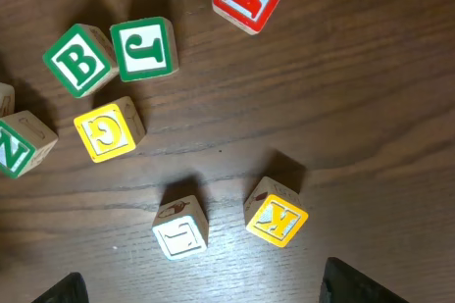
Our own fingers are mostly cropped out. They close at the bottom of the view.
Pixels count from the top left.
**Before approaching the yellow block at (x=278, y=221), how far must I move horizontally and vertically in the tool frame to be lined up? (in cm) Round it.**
Right: 5 centimeters, then down: 4 centimeters.

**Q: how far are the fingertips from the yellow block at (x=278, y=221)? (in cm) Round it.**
About 12 centimeters.

